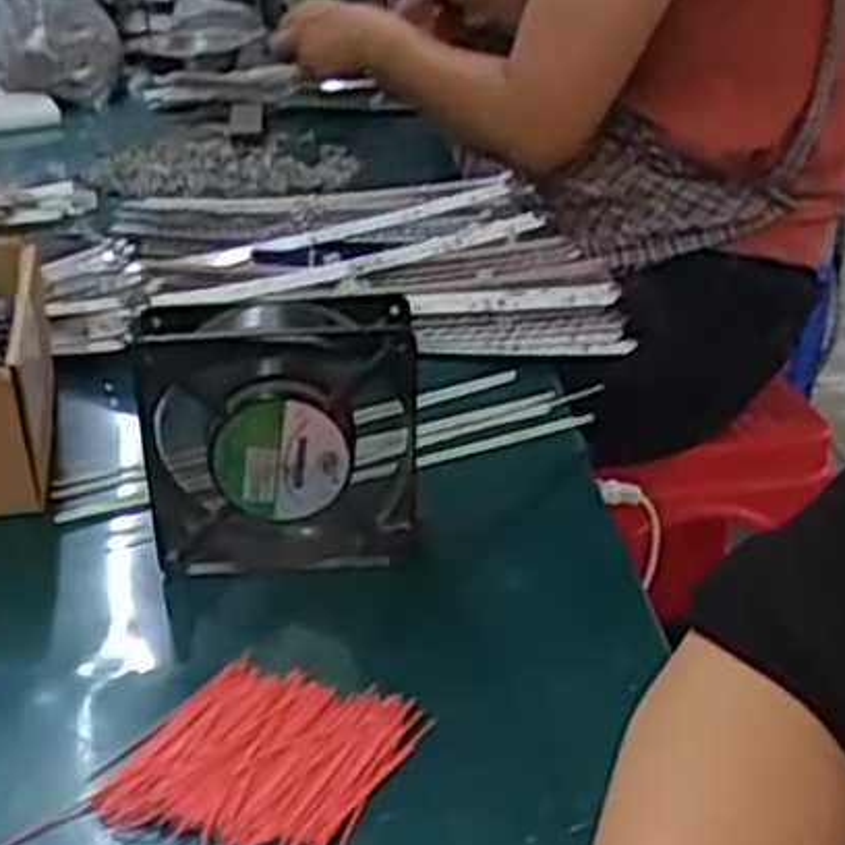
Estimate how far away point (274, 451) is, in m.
0.538
